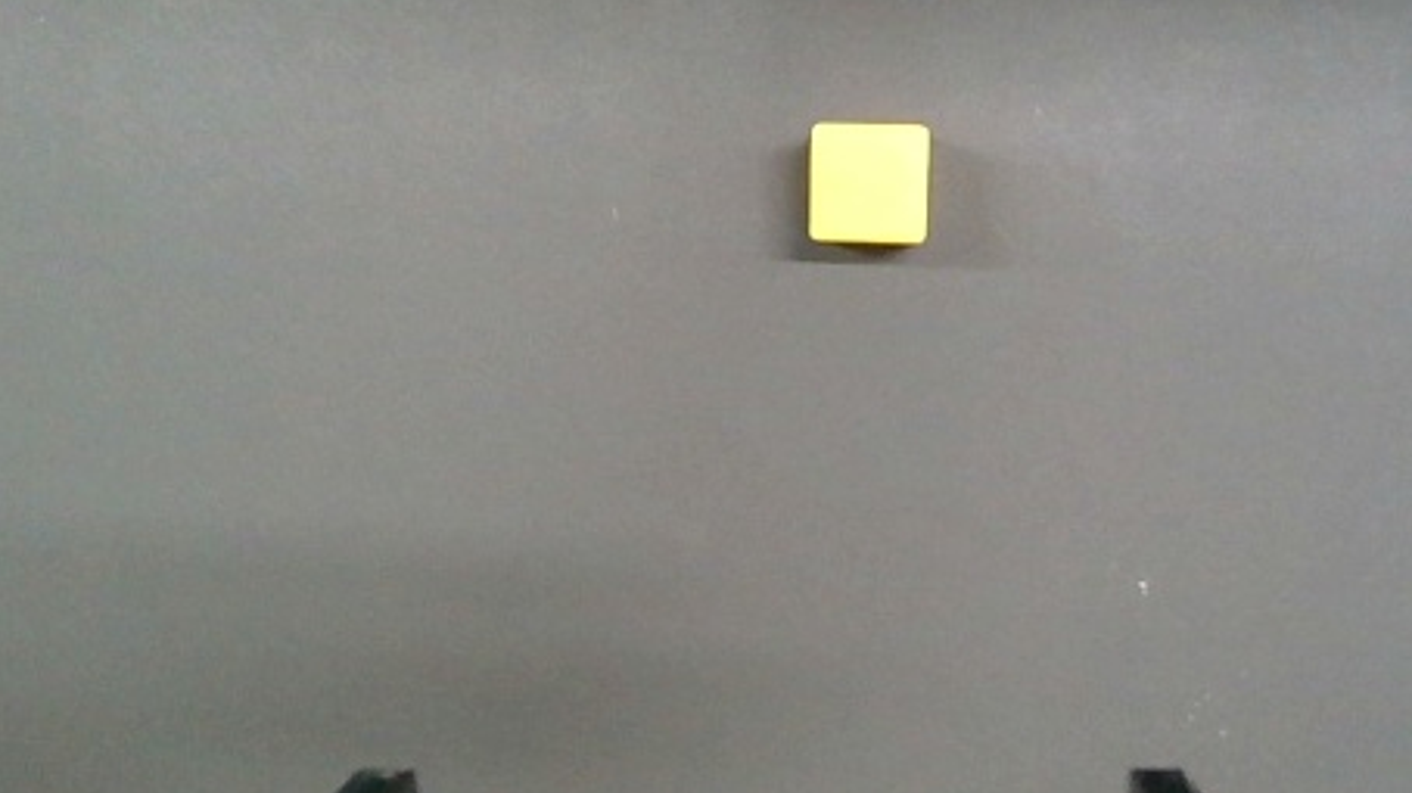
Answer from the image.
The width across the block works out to 2 inches.
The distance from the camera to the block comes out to 20 inches.
